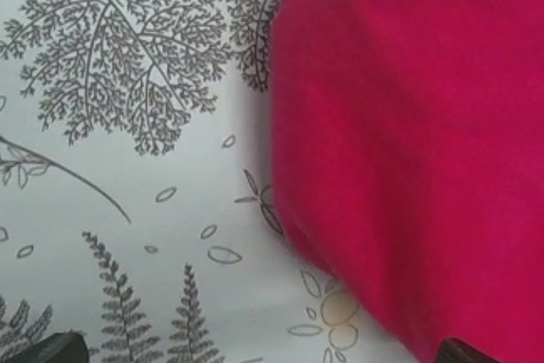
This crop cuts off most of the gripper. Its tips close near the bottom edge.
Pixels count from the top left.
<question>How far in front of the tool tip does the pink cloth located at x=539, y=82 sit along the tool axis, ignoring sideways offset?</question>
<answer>4.4 cm.</answer>
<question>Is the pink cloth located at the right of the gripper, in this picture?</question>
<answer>Yes.</answer>
